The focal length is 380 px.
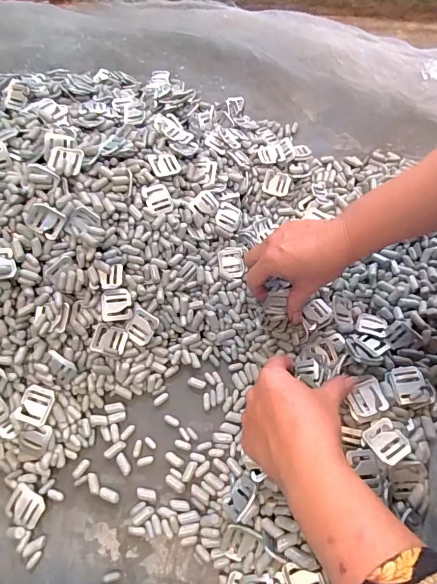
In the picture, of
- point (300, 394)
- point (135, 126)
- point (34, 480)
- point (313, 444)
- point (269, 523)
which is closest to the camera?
point (313, 444)

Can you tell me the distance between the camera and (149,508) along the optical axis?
377 millimetres

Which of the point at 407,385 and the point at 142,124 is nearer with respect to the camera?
the point at 407,385

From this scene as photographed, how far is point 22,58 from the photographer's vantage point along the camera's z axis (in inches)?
24.51

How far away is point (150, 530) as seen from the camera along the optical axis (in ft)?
1.212

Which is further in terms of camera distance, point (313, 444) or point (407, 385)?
point (407, 385)

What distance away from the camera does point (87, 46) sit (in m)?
0.626

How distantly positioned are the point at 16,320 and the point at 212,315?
0.668 ft

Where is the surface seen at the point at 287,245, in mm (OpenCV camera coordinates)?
(68, -47, 372)

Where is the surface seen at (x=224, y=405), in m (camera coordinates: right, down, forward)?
(0.006, 0.118, 0.411)

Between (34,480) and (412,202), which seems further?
(34,480)

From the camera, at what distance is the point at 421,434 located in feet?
1.238

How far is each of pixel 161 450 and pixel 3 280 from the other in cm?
23.3

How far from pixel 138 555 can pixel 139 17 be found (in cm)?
77.6

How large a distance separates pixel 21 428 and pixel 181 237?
257 millimetres

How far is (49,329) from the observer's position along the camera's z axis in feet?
1.271

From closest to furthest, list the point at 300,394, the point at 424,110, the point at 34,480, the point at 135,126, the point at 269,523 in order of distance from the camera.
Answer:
the point at 300,394
the point at 269,523
the point at 34,480
the point at 135,126
the point at 424,110

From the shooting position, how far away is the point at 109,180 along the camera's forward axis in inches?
16.30

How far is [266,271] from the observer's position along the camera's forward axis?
0.384 m

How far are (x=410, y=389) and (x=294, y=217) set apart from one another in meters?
0.247

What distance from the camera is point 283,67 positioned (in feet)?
1.909

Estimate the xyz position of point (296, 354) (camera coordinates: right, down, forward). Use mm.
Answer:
(85, 66, 418)

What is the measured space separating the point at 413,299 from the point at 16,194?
443mm
